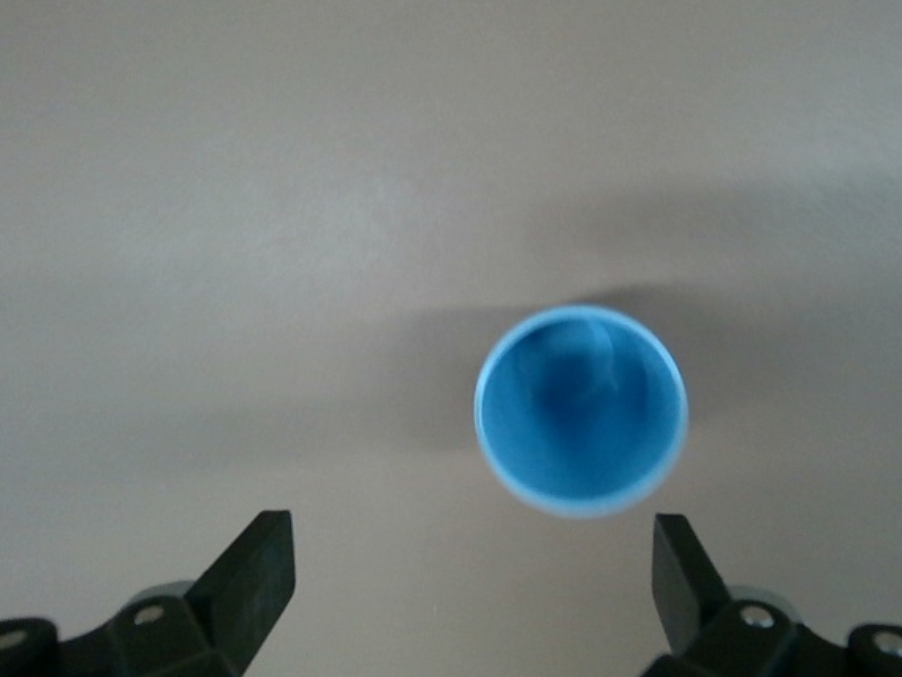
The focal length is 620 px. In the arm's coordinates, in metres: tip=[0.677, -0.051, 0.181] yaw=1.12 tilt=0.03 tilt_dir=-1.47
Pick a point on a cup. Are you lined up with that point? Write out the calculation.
Cup: pixel (581, 407)
Going straight down, the gripper lands at: (491, 451)
Gap right in the image ≈ 0.044 m
Gap up in the image ≈ -0.005 m (measured parallel to the ground, though from here the point appears above the landing spot)
Image right, in the arm's axes = (cos(yaw), sin(yaw)) = (cos(1.12), sin(1.12)) = (0.436, 0.900)
Image up, in the arm's axes = (-sin(yaw), cos(yaw)) = (-0.900, 0.436)
Move = gap right * image right + gap up * image up = 0.044 * (0.436, 0.900) + (-0.005) * (-0.900, 0.436) = (0.024, 0.037) m
Goal = tip + move = (0.677, -0.051) + (0.024, 0.037) = (0.701, -0.014) m
Length of the move = sqrt(0.024^2 + 0.037^2) = 0.044 m
Lined up (within 0.02 m)? 0.044 >= 0.02, so no
